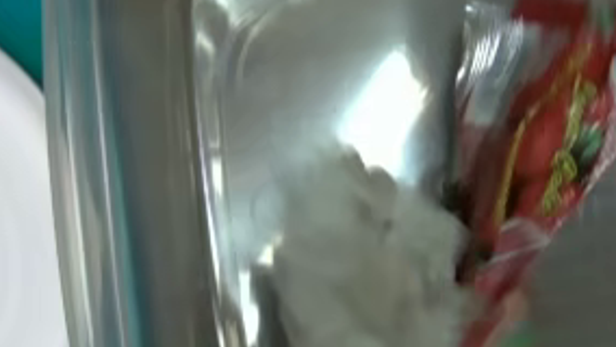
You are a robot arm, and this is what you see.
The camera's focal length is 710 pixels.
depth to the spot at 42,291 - 23.9 cm.
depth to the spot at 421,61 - 24.5 cm.
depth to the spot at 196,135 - 24.4 cm.
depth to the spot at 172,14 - 22.7 cm.
